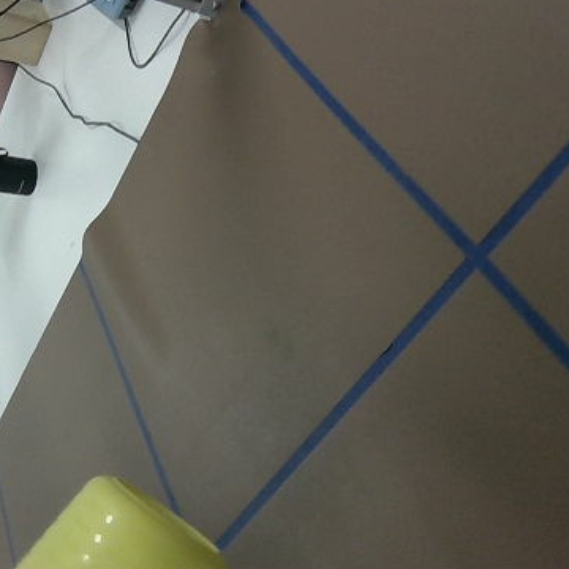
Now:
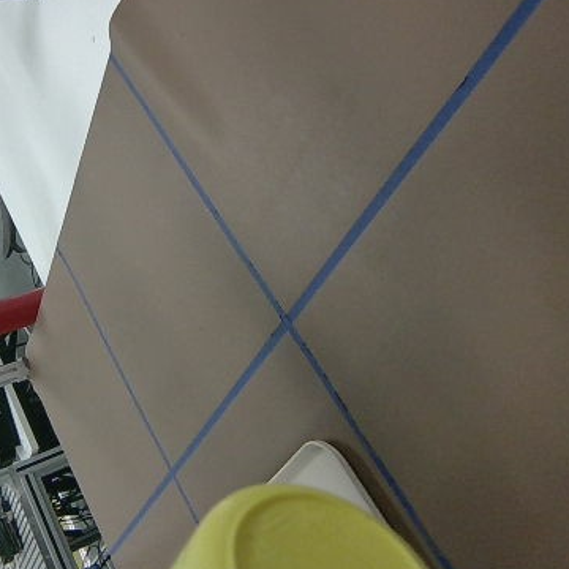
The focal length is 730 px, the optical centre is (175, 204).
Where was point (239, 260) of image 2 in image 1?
[162, 491]
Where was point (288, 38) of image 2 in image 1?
[240, 278]
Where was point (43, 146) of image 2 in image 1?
[2, 337]
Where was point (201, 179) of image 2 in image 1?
[140, 399]
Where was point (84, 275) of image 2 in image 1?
[8, 481]
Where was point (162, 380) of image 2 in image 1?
out of view
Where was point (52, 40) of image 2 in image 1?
[35, 238]
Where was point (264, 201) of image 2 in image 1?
[196, 433]
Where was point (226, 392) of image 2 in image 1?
out of view
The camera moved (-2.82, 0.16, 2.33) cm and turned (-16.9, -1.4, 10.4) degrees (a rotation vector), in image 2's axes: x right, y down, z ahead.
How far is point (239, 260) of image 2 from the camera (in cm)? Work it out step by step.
Same point in image 1: (162, 491)
Lens distortion: small
Corrected for the turn = (162, 491) rotated by (16.9, 1.4, -10.4) degrees = (210, 260)
Parallax in x = 210 - 239 = -29 px
Pixels from centre = 210 - 175 = 35 px
Depth = (focal length · move right - pixels from centre · move ahead) / parallax = (730 · (-2.82) - 35 · 2.33) / (-29) = (-2058.6 - 81.55) / (-29) = -2140.15 / (-29) = 73.8 cm
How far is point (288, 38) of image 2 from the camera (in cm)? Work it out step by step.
Same point in image 1: (240, 278)
Lens distortion: small
Corrected for the turn = (240, 278) rotated by (16.9, 1.4, -10.4) degrees = (252, 47)
Parallax in x = 252 - 288 = -36 px
Pixels from centre = 252 - 175 = 77 px
Depth = (focal length · move right - pixels from centre · move ahead) / parallax = (730 · (-2.82) - 77 · 2.33) / (-36) = (-2058.6 - 179.41) / (-36) = -2238.01 / (-36) = 62.2 cm
